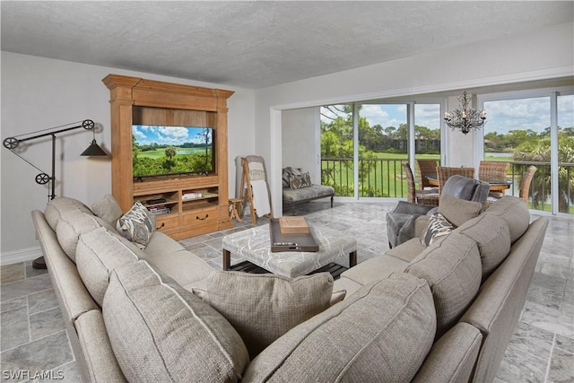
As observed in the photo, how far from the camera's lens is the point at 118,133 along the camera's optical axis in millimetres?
3857

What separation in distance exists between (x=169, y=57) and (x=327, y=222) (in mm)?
3428

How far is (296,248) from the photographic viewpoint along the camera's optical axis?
2.54 meters

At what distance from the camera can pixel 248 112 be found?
576 centimetres

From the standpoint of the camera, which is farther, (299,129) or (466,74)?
(299,129)

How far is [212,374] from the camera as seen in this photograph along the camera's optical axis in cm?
63

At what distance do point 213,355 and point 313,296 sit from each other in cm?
38

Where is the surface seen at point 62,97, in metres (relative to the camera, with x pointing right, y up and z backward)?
(-2.70, 1.13, -3.73)

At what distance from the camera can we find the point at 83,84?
153 inches

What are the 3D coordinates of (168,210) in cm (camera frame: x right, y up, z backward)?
(-170, -27, -444)

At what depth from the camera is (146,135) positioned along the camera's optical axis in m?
4.26

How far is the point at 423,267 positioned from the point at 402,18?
7.66 ft

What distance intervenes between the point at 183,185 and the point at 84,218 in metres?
2.58

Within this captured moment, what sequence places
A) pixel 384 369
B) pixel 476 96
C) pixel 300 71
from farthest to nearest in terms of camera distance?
1. pixel 476 96
2. pixel 300 71
3. pixel 384 369

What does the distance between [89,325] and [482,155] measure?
24.6 feet

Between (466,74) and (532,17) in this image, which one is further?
(466,74)

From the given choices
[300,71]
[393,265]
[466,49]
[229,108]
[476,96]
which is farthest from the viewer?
[476,96]

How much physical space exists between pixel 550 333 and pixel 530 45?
256 centimetres

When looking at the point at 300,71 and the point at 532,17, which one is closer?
the point at 532,17

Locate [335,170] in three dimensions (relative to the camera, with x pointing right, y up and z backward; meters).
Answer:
(1.21, 0.51, -7.68)

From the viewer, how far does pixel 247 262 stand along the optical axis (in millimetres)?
3047

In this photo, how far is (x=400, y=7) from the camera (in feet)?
7.93

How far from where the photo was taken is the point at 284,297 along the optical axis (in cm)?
95
